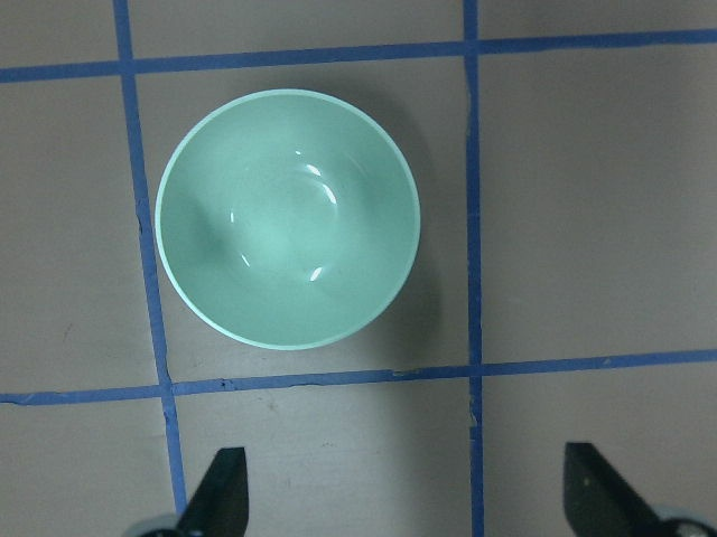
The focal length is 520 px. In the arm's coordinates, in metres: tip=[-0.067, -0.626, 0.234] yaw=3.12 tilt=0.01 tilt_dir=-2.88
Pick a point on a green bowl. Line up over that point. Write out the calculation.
Green bowl: pixel (288, 218)
Spot straight below the gripper: (376, 312)
Offset right in the picture ≈ -0.063 m
Offset up in the picture ≈ 0.073 m
Picture right, in the arm's axes = (cos(yaw), sin(yaw)) = (cos(3.12), sin(3.12)) = (-1.000, 0.022)
Picture up, in the arm's axes = (-sin(yaw), cos(yaw)) = (-0.022, -1.000)
Move = offset right * picture right + offset up * picture up = -0.063 * (-1.000, 0.022) + 0.073 * (-0.022, -1.000) = (0.061, -0.074) m
Target = tip + move = (-0.067, -0.626) + (0.061, -0.074) = (-0.006, -0.700) m
Length of the move = sqrt(0.061^2 + (-0.074)^2) = 0.096 m
Lined up before moving (within 0.02 m)? 0.096 >= 0.02, so no
